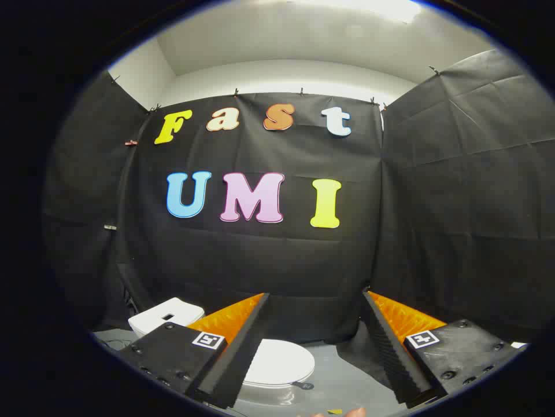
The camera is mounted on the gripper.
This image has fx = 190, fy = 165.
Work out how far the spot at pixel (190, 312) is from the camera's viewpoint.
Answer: 70.5 centimetres
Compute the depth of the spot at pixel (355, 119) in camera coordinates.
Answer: 108.4 centimetres
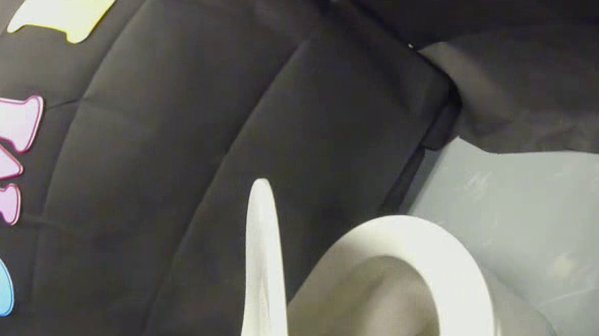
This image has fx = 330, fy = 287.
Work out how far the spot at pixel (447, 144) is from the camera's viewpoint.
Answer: 118.4 centimetres
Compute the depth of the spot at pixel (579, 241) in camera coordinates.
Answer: 56.5 centimetres
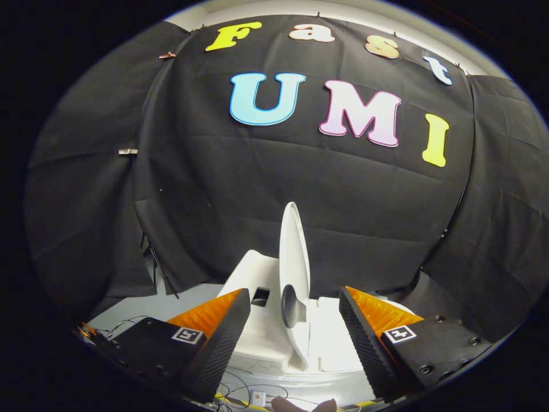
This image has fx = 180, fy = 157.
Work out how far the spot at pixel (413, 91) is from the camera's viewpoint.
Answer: 53.5 centimetres
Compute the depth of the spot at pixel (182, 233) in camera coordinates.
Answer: 105.8 centimetres
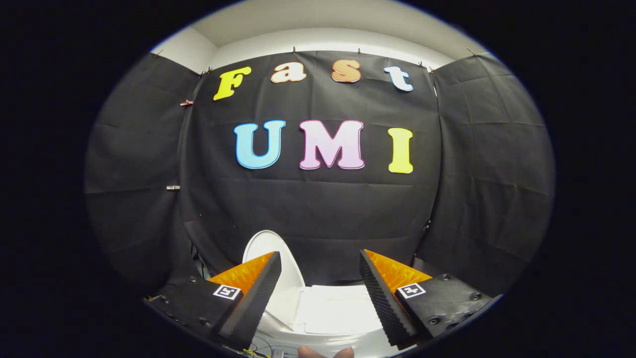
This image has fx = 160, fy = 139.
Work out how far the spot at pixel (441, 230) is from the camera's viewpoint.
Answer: 81.2 centimetres
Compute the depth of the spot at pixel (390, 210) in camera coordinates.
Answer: 92.9 centimetres
